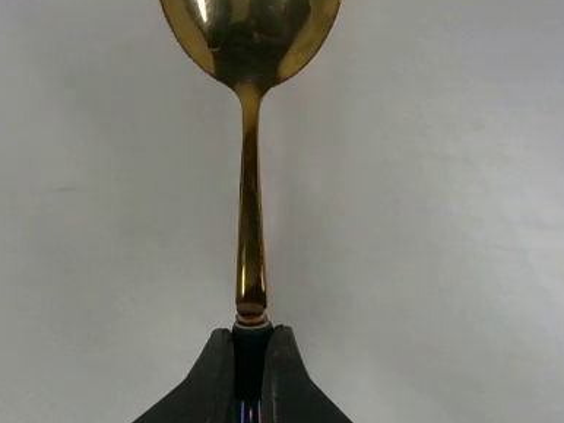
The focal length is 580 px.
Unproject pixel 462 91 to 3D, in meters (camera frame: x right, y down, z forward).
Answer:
(0.047, -0.031, 0.154)

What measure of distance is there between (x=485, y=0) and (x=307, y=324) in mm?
99

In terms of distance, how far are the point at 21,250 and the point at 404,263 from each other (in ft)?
0.376

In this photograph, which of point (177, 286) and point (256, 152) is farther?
point (177, 286)

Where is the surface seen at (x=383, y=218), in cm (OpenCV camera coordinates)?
(2.8, 0.2, 16.2)

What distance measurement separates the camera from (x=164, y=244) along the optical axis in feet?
0.555

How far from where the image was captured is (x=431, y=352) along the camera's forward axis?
0.166m

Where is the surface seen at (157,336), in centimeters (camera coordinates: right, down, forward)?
(-3.8, 3.8, 17.4)

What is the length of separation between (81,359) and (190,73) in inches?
3.71

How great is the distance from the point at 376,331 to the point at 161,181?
0.076m

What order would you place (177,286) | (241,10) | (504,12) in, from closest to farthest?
(241,10) < (504,12) < (177,286)

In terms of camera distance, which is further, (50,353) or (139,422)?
(50,353)

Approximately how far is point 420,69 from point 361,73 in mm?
15

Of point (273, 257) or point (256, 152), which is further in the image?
point (273, 257)

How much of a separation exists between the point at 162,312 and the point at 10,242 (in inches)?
2.01

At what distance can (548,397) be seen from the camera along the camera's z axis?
16.4 centimetres

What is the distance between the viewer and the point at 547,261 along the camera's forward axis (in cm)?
15.9

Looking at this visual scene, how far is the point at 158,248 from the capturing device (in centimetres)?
17.0

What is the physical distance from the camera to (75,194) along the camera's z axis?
0.170m

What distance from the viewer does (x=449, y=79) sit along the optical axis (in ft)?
0.507

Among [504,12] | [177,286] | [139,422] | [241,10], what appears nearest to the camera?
[139,422]

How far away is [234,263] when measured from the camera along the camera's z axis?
168 millimetres

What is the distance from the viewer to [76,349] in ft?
0.583
